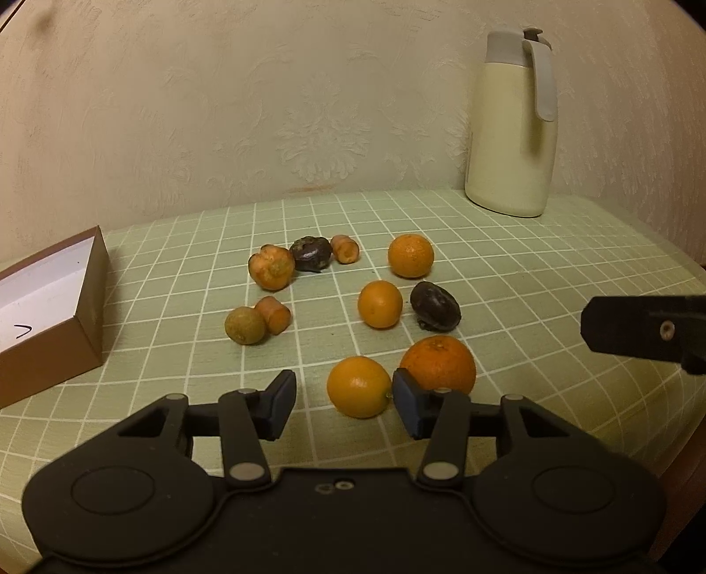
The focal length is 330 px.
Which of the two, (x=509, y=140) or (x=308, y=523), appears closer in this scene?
(x=308, y=523)

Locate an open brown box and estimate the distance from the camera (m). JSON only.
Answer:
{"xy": [90, 300], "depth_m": 0.205}

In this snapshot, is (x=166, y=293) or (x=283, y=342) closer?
(x=283, y=342)

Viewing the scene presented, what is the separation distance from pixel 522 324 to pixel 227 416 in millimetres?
222

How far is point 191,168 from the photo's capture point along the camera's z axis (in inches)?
16.07

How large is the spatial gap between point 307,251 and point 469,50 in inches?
16.54

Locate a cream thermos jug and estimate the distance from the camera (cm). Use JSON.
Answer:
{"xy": [512, 133], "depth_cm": 34.3}

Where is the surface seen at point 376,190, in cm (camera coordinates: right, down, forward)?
(4.3, -15.7, 46.3)

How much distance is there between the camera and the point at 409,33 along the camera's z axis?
352 millimetres

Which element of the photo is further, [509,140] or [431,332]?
[509,140]

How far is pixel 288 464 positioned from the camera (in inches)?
5.72

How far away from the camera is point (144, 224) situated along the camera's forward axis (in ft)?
1.293

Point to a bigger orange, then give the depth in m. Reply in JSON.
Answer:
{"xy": [439, 364], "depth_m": 0.157}

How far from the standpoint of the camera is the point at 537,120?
31.8 centimetres

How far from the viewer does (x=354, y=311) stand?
244 millimetres

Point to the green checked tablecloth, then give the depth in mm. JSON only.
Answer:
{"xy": [530, 274], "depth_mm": 286}

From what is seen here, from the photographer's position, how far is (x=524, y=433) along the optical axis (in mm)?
69

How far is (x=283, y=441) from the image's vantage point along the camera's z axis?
0.512 feet

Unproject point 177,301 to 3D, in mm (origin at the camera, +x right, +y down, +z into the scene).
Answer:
(-145, 3, 256)

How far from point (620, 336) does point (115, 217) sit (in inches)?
22.71

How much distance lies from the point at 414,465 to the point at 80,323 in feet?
0.734
